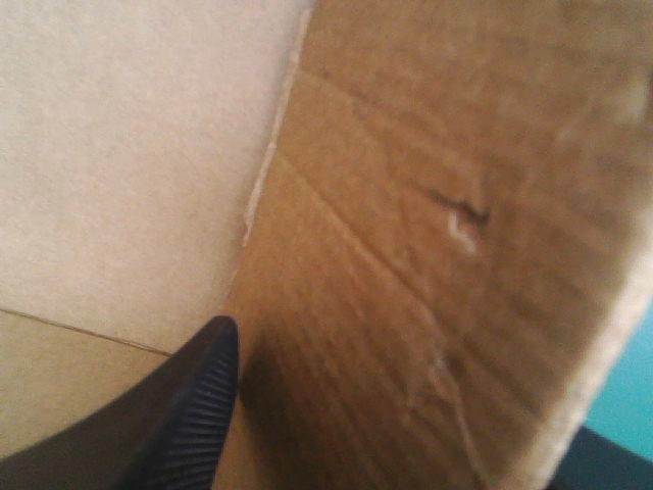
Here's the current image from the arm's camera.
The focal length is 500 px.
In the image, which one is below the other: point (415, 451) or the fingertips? point (415, 451)
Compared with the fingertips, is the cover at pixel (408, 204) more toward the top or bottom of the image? top
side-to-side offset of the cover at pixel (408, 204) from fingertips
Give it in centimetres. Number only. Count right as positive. +1.2
